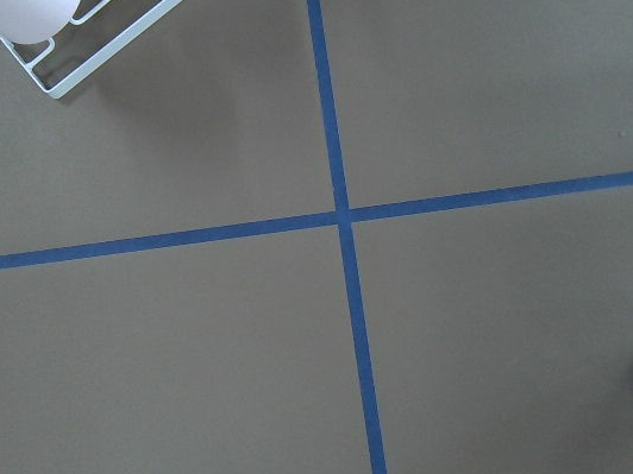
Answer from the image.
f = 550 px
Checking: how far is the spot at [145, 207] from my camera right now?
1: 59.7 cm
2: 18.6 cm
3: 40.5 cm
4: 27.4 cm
3: 40.5 cm
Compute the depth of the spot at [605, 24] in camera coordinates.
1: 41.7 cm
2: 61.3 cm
1: 41.7 cm
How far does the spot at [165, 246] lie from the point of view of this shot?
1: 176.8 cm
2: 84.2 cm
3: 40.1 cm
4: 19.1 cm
3: 40.1 cm
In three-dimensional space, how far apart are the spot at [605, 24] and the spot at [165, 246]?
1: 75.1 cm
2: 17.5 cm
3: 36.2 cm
3: 36.2 cm
